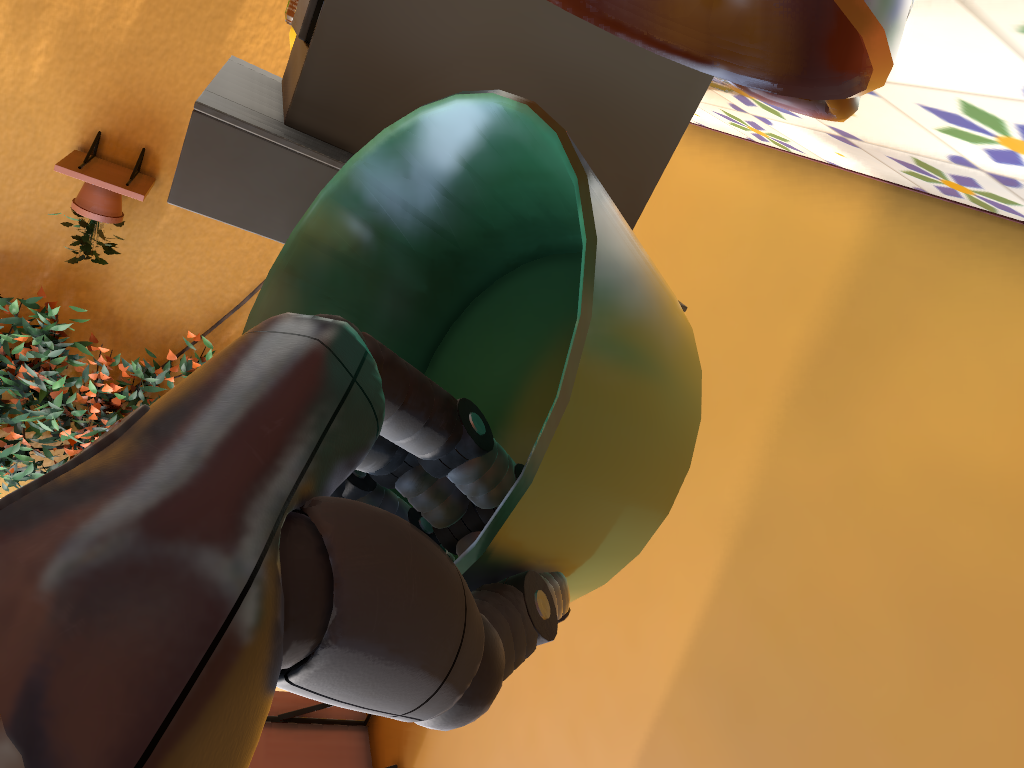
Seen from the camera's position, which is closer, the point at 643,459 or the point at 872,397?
the point at 643,459

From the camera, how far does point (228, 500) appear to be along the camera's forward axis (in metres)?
0.086

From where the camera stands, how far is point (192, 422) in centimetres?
9.7

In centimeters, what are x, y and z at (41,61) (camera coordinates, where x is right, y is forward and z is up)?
(-154.2, 224.4, 105.7)

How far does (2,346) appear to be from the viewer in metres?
2.458

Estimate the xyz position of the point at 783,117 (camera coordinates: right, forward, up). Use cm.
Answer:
(19.9, 50.3, 19.6)

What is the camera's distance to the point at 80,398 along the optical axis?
263.3 cm

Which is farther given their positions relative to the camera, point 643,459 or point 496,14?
point 496,14

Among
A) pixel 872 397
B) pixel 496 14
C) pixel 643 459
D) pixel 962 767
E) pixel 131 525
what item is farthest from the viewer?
pixel 872 397

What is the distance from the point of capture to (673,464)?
19.9 centimetres

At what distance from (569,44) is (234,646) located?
15.04 inches

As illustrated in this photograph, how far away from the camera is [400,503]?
0.198 m

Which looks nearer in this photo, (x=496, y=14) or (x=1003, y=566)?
(x=496, y=14)

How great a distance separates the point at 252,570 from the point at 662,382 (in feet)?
0.413

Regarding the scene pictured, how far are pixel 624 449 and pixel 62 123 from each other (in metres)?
2.823

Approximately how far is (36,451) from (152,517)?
128.53 inches

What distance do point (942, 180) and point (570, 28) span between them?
0.869 feet

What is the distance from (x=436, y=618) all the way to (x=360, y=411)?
3.9 cm

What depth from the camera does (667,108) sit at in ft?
1.367

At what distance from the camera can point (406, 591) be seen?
3.98 inches

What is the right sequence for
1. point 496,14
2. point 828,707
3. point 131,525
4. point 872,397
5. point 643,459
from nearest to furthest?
point 131,525
point 643,459
point 496,14
point 828,707
point 872,397

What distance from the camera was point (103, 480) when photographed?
0.270 ft

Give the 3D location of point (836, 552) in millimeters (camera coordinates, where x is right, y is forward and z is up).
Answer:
(242, 509, -125)
